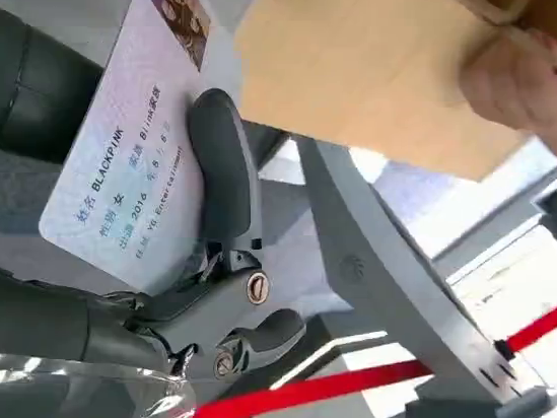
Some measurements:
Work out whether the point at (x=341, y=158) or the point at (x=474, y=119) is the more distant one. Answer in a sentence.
Comparing the point at (x=341, y=158) with the point at (x=474, y=119), the object at greater depth is the point at (x=341, y=158).
